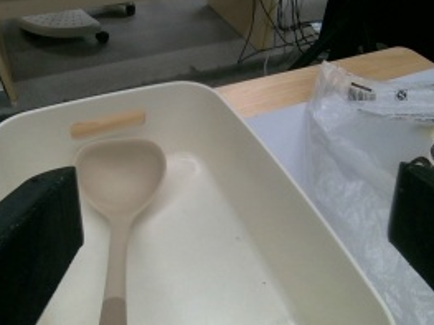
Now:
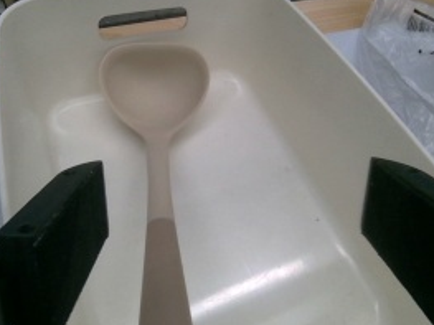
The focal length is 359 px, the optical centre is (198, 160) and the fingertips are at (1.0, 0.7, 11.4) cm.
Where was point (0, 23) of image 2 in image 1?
out of view
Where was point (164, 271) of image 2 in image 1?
out of view
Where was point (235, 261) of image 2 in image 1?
out of view
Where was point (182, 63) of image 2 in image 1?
[142, 153]
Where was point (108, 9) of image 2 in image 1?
[77, 117]
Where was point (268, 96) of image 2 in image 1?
[220, 174]
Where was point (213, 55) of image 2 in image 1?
[172, 142]
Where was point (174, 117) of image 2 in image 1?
[136, 201]
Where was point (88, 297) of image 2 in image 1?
out of view
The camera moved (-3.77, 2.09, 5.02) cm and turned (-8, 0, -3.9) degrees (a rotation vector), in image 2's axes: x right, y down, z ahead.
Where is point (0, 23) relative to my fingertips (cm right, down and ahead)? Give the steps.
In image 1: out of view, so can't triangulate
Estimated depth ≈ 21.1 cm
Right of the camera = (x - centre x) · depth / focal length = (0 - 198) · 21.1 / 359 = -11.6 cm
Down from the camera = (y - centre y) · depth / focal length = (23 - 160) · 21.1 / 359 = -8.1 cm
From the fingertips = (right, down, depth) - fingertips = (-11.6, -8.1, 21.1) - (1.0, 0.7, 11.4) = (-12.6, -8.8, 9.7) cm
Between the fingers? no
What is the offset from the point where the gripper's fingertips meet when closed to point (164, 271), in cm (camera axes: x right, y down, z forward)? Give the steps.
In image 1: out of view, so can't triangulate
Estimated depth ≈ 15.1 cm
Right of the camera = (x - centre x) · depth / focal length = (164 - 198) · 15.1 / 359 = -1.4 cm
Down from the camera = (y - centre y) · depth / focal length = (271 - 160) · 15.1 / 359 = 4.7 cm
From the fingertips = (right, down, depth) - fingertips = (-1.4, 4.7, 15.1) - (1.0, 0.7, 11.4) = (-2.4, 4.0, 3.7) cm
Between the fingers? no
